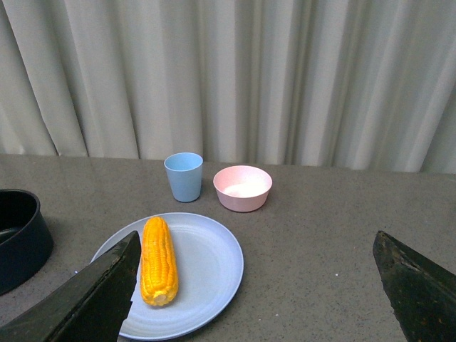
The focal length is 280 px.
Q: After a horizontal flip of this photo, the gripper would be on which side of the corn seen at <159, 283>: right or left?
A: left
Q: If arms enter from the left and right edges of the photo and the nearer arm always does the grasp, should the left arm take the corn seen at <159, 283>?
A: yes
